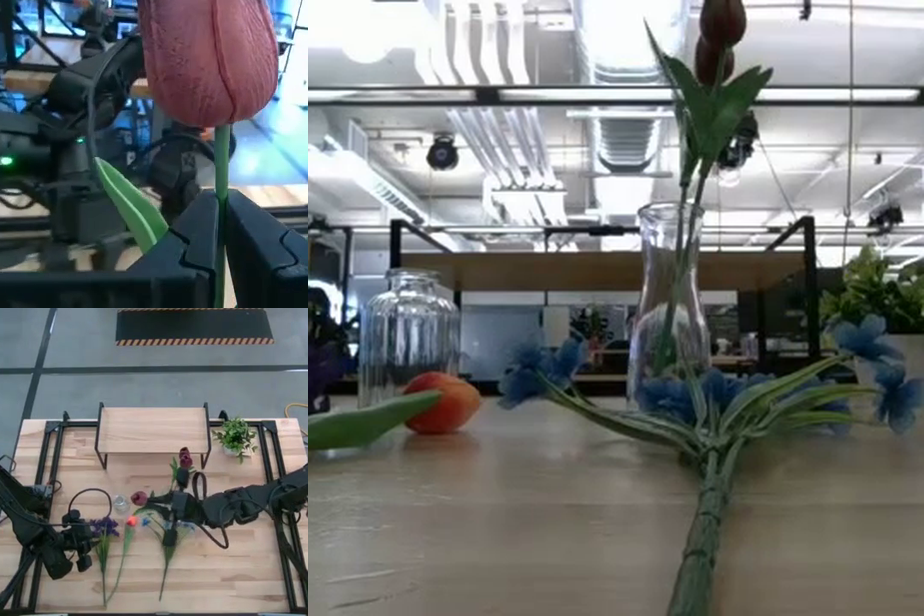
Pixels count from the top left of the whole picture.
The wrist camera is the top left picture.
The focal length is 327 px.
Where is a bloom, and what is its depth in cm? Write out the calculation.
Pixel: (203, 42)
Endpoints: (144, 51), (277, 47)
Size in pixels = √((277 - 144)² + (51 - 47)²) = 133 px
Real size ≈ 3.7 cm
Depth = focal length × real size / size in pixels = 327 × 3.7 / 133 = 9.1 cm
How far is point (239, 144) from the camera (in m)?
3.048
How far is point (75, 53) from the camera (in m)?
1.725
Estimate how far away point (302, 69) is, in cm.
481.3
